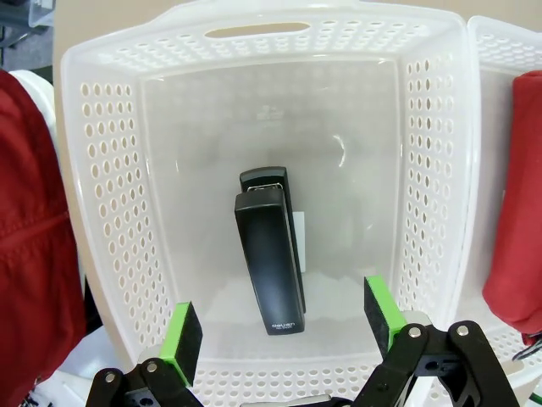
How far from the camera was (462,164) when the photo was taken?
0.14 m

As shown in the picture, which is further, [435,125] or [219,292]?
[219,292]

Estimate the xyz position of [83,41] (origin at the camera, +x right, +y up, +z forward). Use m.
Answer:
(-0.136, 0.126, 0.176)

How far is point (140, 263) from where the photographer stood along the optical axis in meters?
0.20

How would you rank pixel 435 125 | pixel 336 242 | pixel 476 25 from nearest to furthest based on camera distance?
pixel 476 25, pixel 435 125, pixel 336 242

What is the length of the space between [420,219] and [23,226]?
31.2 cm

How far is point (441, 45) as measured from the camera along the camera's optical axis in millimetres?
132

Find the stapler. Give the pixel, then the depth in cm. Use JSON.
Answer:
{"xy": [271, 264], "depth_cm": 16.6}

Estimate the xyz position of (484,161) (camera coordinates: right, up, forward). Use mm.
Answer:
(177, 39, 202)

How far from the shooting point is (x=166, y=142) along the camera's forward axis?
0.652 ft

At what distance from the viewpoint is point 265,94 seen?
0.19 meters

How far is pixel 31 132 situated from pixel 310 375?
33.0cm

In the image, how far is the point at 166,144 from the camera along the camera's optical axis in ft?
0.65

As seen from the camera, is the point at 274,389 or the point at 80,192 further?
the point at 274,389

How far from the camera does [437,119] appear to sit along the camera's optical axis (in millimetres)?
152

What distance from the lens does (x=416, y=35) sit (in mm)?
140

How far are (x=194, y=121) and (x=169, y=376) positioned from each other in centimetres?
15.8

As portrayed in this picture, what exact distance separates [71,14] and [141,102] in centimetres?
10.4
